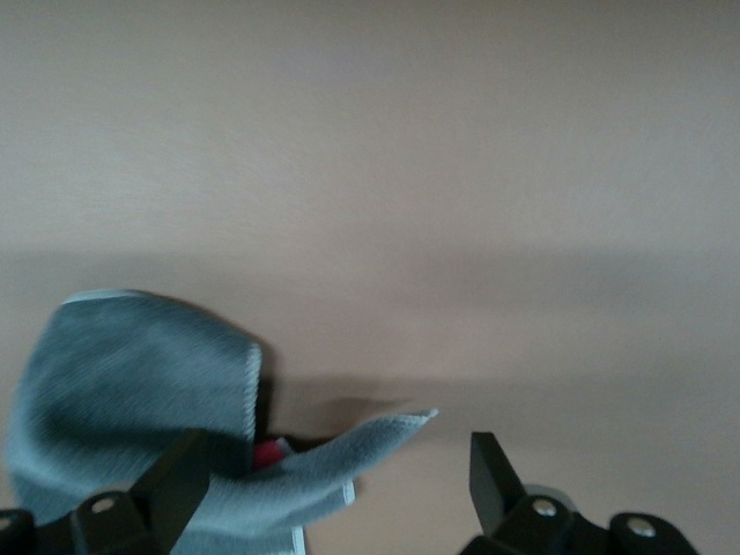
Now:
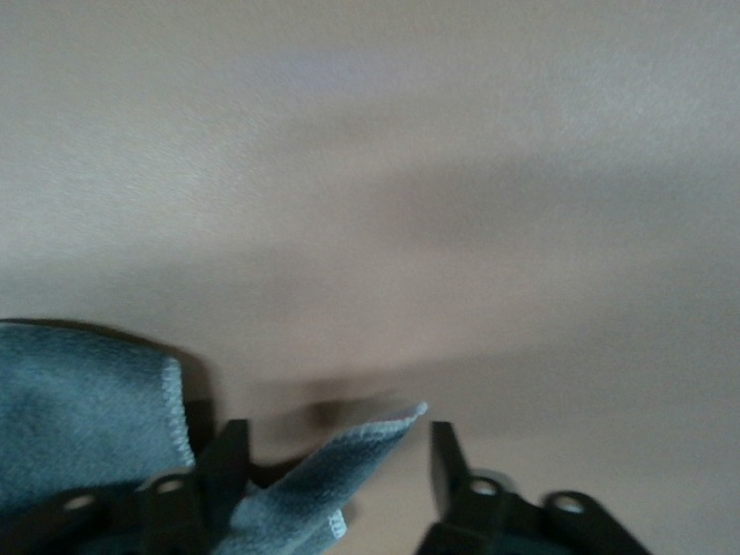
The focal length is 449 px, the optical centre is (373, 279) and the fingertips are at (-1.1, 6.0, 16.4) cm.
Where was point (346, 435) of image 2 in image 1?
[378, 421]
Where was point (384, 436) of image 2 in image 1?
[406, 425]
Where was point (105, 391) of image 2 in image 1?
[206, 358]
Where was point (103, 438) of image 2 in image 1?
[193, 392]
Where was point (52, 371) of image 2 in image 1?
[172, 336]
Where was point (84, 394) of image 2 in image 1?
[190, 358]
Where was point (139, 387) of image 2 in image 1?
[230, 360]
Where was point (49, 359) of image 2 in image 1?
[171, 327]
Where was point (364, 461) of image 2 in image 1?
[386, 445]
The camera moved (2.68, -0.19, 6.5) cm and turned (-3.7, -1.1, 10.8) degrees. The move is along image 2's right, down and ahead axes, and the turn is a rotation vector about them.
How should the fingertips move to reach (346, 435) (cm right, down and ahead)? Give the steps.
Same point in image 1: (378, 421)
Lens distortion: small
With the camera's turn undone = (378, 421) rotated by (3.7, 1.1, -10.8) degrees = (410, 386)
Disparity in x = 410 - 346 = 64 px
Pixels from centre = 410 - 373 = 37 px
Depth = (focal length * move right - pixels from centre * move ahead) / disparity = (449 * 2.68 - 37 * 6.5) / 64 = (1203.32 - 240.5) / 64 = 962.82 / 64 = 15.0 cm
Right of the camera = (x - centre x) * depth / focal length = (346 - 373) * 15.0 / 449 = -0.9 cm
Down from the camera = (y - centre y) * depth / focal length = (435 - 279) * 15.0 / 449 = 5.2 cm
From the fingertips = (right, down, depth) - fingertips = (-0.9, 5.2, 15.0) - (-1.1, 6.0, 16.4) = (0.2, -0.8, -1.4) cm
Is that point where the fingertips would close? yes
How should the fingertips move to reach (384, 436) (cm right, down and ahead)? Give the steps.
Same point in image 1: (406, 425)
Lens distortion: small
With the camera's turn undone = (406, 425) rotated by (3.7, 1.1, -10.8) degrees = (438, 385)
Disparity in x = 438 - 384 = 54 px
Pixels from centre = 438 - 373 = 65 px
Depth = (focal length * move right - pixels from centre * move ahead) / disparity = (449 * 2.68 - 65 * 6.5) / 54 = (1203.32 - 422.5) / 54 = 780.82 / 54 = 14.5 cm
Right of the camera = (x - centre x) * depth / focal length = (384 - 373) * 14.5 / 449 = 0.4 cm
Down from the camera = (y - centre y) * depth / focal length = (436 - 279) * 14.5 / 449 = 5.1 cm
From the fingertips = (right, down, depth) - fingertips = (0.4, 5.1, 14.5) - (-1.1, 6.0, 16.4) = (1.5, -0.9, -1.9) cm
Is that point where the fingertips would close? maybe
